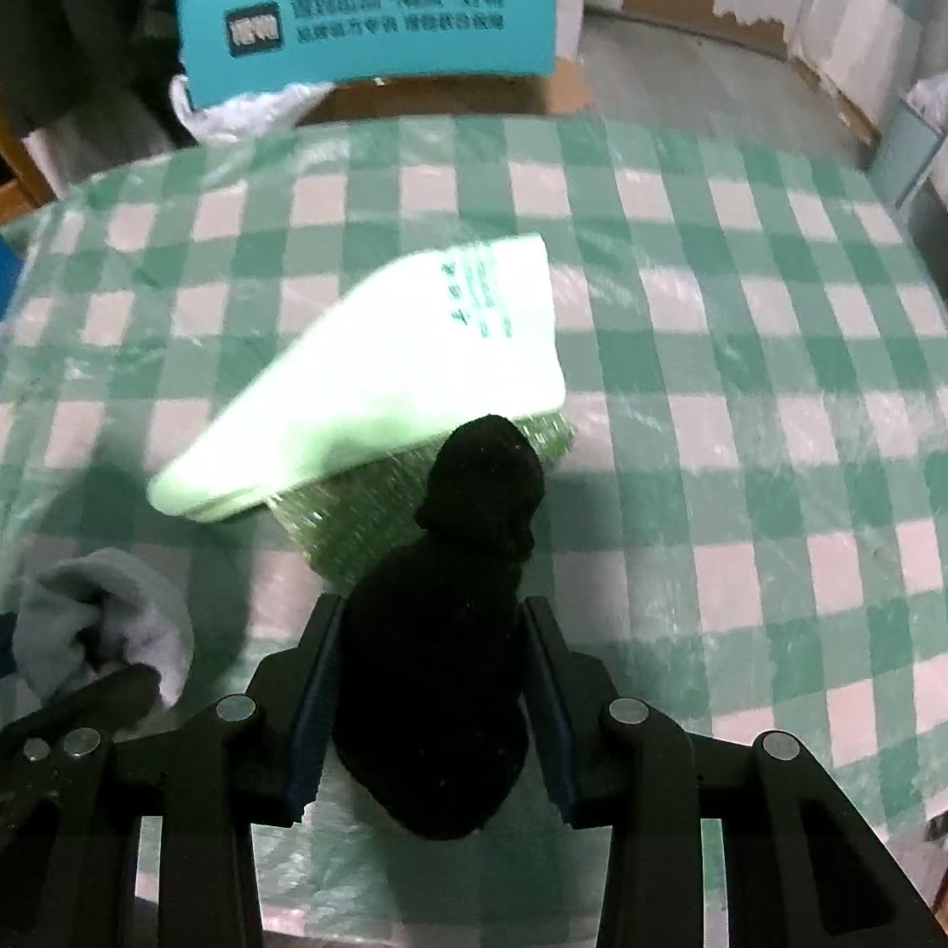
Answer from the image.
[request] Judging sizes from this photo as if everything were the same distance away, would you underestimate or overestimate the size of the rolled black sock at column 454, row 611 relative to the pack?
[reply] overestimate
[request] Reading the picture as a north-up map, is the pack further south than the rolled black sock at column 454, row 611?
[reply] no
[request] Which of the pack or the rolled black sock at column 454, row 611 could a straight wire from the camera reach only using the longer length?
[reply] the pack
